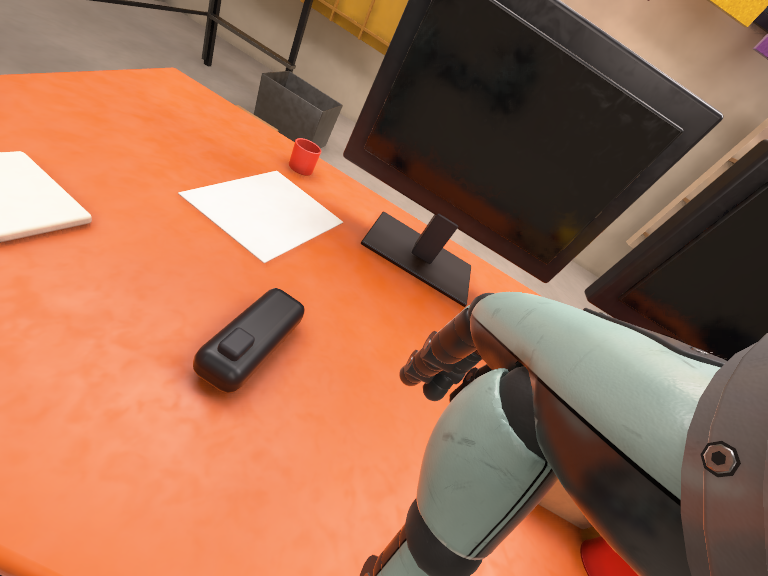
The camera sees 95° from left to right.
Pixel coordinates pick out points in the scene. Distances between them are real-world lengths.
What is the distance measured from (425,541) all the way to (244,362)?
398 mm

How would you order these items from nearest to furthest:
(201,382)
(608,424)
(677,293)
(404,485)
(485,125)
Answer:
(608,424) < (201,382) < (404,485) < (485,125) < (677,293)

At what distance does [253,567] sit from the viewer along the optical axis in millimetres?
350

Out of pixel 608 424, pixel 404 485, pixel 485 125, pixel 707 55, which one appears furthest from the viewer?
pixel 707 55

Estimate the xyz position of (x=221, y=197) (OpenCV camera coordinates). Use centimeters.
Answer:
(-33.1, -18.4, 71.5)

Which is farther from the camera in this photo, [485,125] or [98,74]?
[98,74]

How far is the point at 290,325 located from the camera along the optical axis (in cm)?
52.5

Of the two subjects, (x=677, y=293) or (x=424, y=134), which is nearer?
(x=424, y=134)

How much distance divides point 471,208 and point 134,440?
707 millimetres

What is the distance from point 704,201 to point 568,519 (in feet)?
2.23

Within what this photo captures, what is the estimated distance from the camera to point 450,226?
831 millimetres

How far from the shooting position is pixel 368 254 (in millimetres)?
828

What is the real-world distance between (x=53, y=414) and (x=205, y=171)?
0.55 meters

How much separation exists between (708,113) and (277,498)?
35.09 inches

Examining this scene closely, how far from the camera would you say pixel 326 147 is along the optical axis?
3312mm

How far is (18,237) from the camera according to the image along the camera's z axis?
0.46m

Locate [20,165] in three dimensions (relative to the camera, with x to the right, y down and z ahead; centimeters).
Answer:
(-54.6, -18.4, 52.7)

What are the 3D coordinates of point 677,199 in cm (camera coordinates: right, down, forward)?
(281.3, -84.8, 336.4)

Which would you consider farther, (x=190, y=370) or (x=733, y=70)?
(x=733, y=70)

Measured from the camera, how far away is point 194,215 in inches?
25.59

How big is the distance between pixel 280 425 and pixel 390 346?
253mm

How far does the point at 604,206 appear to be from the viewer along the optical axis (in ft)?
2.34

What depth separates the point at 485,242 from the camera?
832mm
